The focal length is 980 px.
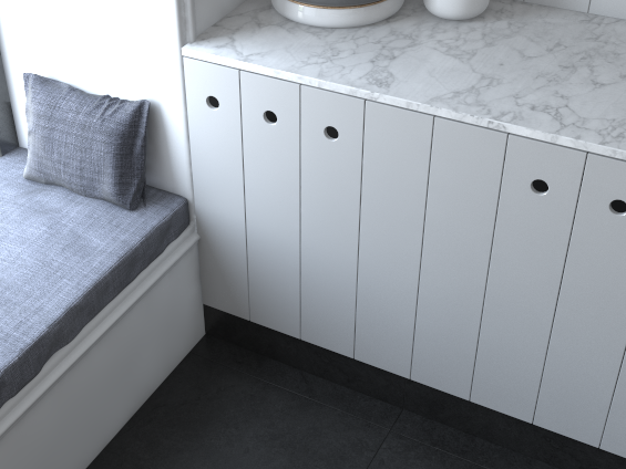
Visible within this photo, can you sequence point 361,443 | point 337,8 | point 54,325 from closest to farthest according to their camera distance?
point 54,325 < point 337,8 < point 361,443

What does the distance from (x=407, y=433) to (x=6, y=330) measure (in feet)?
3.35

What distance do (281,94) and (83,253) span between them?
0.60m

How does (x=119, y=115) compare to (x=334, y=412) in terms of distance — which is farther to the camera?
(x=334, y=412)

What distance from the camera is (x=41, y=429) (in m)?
2.14

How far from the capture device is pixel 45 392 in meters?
2.10

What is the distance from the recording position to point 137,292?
2.34 metres

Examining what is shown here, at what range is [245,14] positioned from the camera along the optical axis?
2.35 metres

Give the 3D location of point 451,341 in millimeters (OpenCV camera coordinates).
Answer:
(321, 249, 2319)

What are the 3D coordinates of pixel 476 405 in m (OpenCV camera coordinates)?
(0.39, 0.41, 2.40)

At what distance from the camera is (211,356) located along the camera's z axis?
2.68 metres

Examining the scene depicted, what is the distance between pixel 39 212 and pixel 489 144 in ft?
3.66

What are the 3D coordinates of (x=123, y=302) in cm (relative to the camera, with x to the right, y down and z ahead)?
(-45, 16, 231)

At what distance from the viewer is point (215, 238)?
251 centimetres

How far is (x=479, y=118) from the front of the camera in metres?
1.96

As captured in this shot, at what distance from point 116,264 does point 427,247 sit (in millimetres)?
712

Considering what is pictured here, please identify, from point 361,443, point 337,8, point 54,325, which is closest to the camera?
point 54,325

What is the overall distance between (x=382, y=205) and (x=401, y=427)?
2.05 ft

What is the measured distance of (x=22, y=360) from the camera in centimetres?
202

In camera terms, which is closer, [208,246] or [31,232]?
[31,232]

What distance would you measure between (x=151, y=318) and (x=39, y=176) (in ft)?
1.55

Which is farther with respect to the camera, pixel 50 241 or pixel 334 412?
pixel 334 412

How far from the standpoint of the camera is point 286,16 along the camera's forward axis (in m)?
2.32
